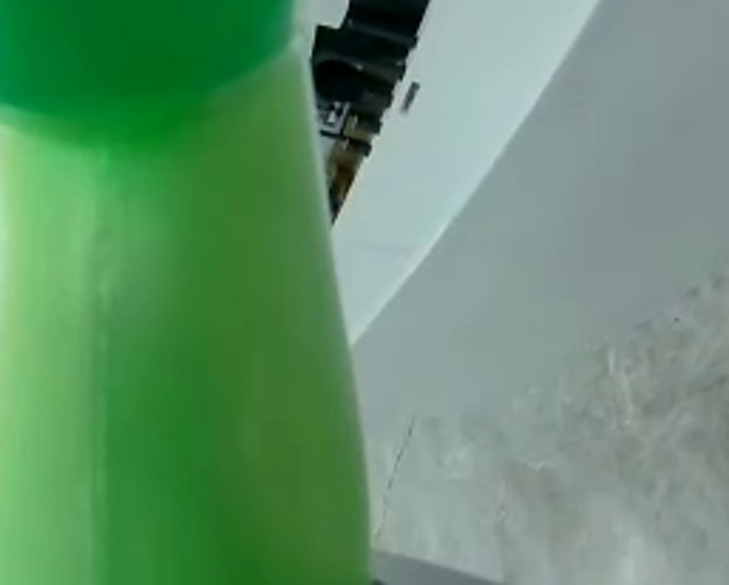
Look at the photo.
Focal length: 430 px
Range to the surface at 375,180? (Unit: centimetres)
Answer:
Maybe 152.2 centimetres.
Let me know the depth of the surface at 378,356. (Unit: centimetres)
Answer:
I'd estimate 119.7 centimetres.
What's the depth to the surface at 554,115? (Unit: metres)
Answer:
Roughly 0.606 metres.
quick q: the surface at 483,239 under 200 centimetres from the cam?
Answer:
yes
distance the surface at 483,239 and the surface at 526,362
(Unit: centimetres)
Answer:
approx 48.8 centimetres
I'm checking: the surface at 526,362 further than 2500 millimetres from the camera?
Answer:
no
